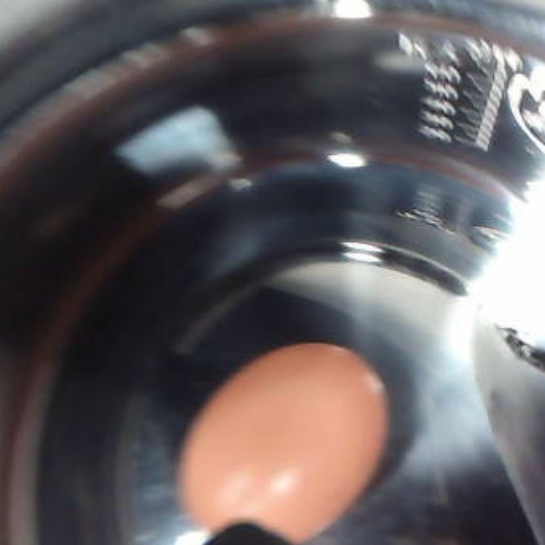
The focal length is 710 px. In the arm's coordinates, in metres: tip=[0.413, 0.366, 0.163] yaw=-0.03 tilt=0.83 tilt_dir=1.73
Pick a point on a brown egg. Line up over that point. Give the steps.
Brown egg: at (284, 439)
Where the gripper would land: (268, 389)
Gap right in the image ≈ 0.004 m
Gap up in the image ≈ -0.012 m
Image right, in the arm's axes = (cos(yaw), sin(yaw)) = (cos(-0.03), sin(-0.03)) = (1.000, -0.030)
Image up, in the arm's axes = (-sin(yaw), cos(yaw)) = (0.030, 1.000)
Move = gap right · image right + gap up · image up = 0.004 · (1.000, -0.030) + (-0.012) · (0.030, 1.000) = (0.004, -0.012) m
New position = tip + move = (0.413, 0.366) + (0.004, -0.012) = (0.417, 0.354) m
Distance to move = √(0.004² + (-0.012)²) = 0.013 m
Lined up before moving (within 0.02 m)? 0.013 < 0.02, so yes
